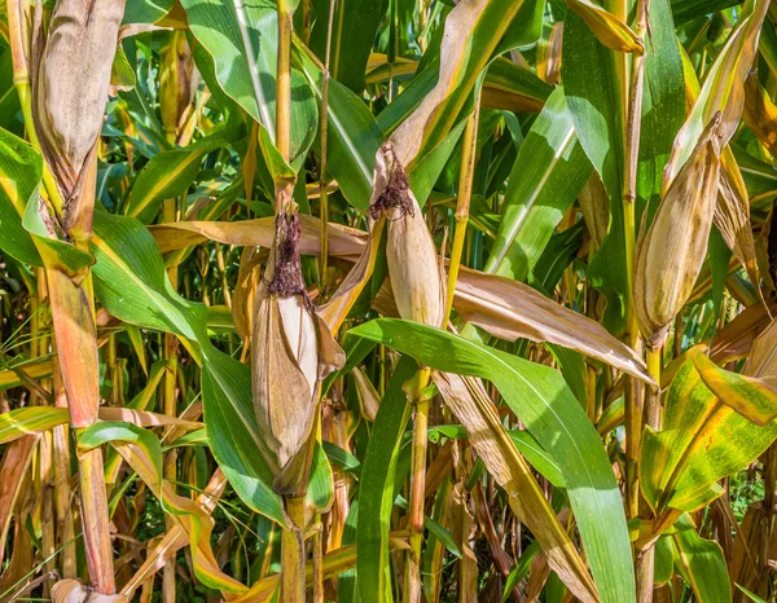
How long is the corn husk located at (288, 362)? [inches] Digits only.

10.5

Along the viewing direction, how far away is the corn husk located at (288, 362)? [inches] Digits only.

44.6

